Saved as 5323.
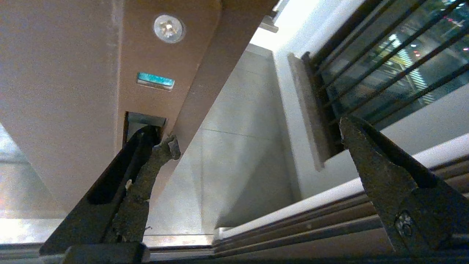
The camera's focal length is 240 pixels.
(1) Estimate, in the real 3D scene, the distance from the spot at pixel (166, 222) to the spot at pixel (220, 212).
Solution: In the real scene, the spot at pixel (166, 222) and the spot at pixel (220, 212) are separated by 0.28 m, point to point.
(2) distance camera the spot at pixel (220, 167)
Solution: Seen from the camera, the spot at pixel (220, 167) lies at a depth of 1.31 m.
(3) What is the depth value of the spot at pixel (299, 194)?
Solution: Seen from the camera, the spot at pixel (299, 194) lies at a depth of 1.42 m.
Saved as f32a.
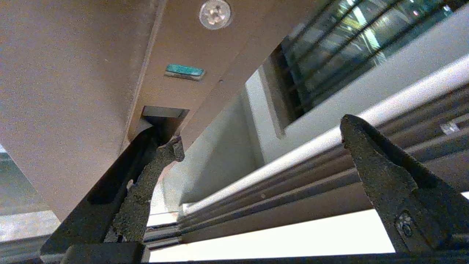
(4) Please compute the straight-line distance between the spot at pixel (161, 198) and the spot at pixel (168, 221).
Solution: The spot at pixel (168, 221) lies at a distance from the spot at pixel (161, 198) of about 0.11 m.
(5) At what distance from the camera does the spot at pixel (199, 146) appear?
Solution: In camera coordinates, the spot at pixel (199, 146) has a depth of 1.28 m.
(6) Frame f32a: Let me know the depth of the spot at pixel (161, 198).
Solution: Measured from the camera, the spot at pixel (161, 198) is 1.11 m away.
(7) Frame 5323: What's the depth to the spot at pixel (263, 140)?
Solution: In camera coordinates, the spot at pixel (263, 140) has a depth of 1.51 m.
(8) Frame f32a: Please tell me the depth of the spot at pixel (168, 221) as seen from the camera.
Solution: The spot at pixel (168, 221) sits 1.09 m from the camera.
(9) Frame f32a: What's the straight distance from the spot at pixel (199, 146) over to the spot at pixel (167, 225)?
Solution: As the crow flies, the spot at pixel (199, 146) to the spot at pixel (167, 225) is 0.42 m.
